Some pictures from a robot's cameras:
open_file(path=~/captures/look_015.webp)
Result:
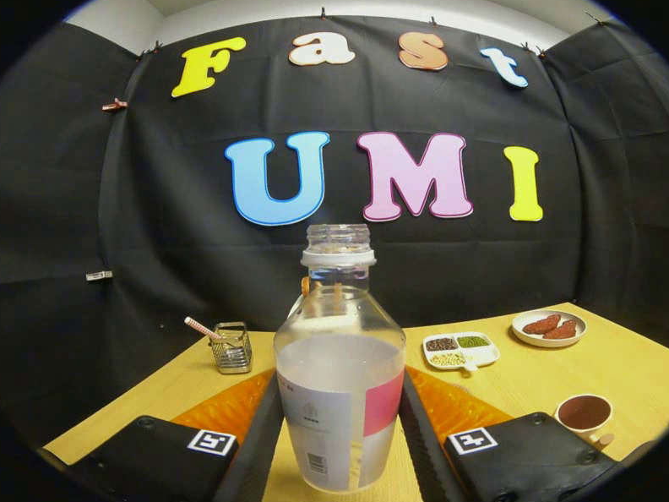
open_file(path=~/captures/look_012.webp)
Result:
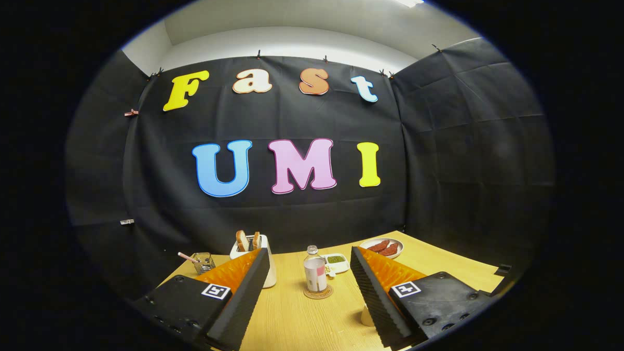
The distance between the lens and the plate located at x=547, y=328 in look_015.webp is 19.3 inches.
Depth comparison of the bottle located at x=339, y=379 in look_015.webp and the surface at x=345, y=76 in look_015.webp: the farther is the surface at x=345, y=76 in look_015.webp.
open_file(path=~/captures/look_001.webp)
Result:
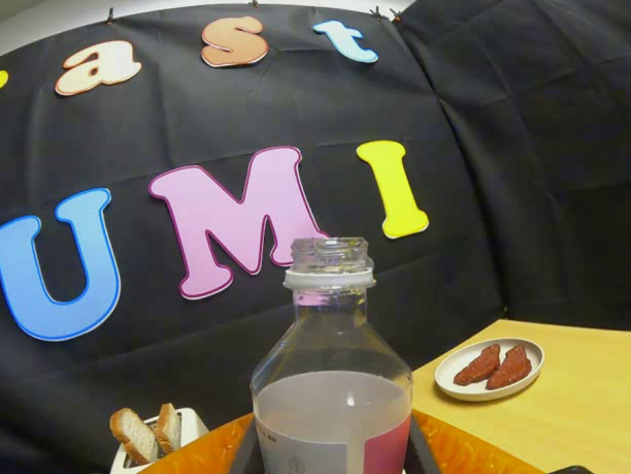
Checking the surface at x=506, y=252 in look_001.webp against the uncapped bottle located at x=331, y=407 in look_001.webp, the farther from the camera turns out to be the surface at x=506, y=252 in look_001.webp.
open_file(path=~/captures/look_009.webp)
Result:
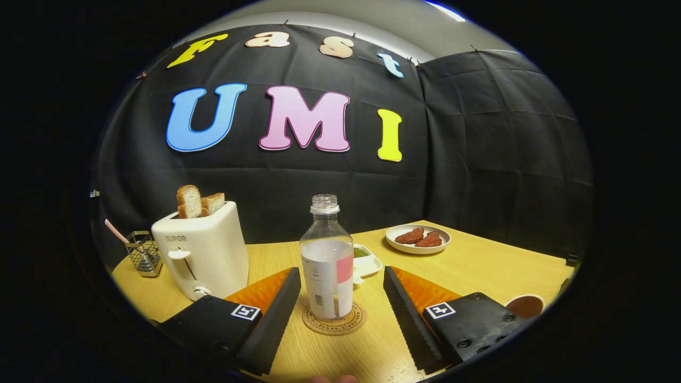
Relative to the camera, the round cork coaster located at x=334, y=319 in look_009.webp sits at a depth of 7.1 inches.
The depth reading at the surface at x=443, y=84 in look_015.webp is 30.0 inches.
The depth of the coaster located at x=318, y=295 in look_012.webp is 15.0 inches.
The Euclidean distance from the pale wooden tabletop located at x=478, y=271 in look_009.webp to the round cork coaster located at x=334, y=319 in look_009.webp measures 13.0 inches.
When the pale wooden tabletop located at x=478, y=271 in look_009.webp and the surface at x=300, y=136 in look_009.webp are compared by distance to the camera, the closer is the pale wooden tabletop located at x=478, y=271 in look_009.webp.
